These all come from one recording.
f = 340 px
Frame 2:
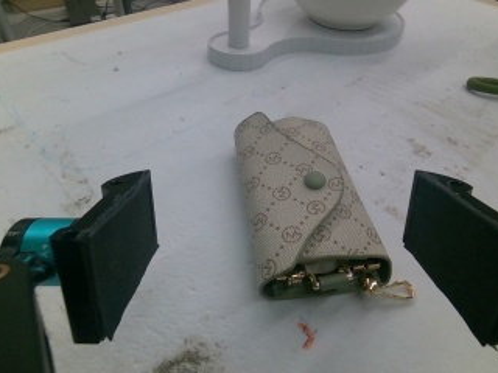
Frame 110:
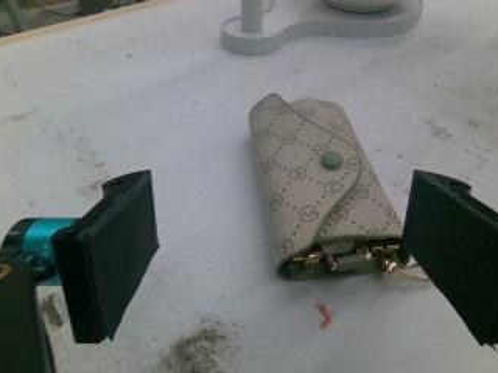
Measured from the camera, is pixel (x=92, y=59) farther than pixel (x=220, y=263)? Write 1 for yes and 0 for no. 1
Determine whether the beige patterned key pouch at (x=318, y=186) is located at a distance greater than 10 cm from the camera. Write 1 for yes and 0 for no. 1
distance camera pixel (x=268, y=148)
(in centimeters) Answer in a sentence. I'd say 17.7 cm.
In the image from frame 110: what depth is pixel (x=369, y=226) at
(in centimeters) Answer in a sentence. The depth is 14.3 cm.
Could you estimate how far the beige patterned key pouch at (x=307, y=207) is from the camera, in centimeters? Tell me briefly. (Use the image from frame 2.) Somewhere near 15.4 cm.
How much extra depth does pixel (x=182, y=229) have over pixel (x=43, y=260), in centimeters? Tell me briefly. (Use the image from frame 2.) Looks like 10.4 cm.
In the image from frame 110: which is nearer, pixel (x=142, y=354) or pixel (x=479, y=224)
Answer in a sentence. Pixel (x=479, y=224) is nearer.
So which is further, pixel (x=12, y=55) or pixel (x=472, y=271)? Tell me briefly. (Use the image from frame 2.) Pixel (x=12, y=55).
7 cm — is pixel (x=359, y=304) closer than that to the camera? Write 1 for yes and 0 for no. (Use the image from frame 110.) 0
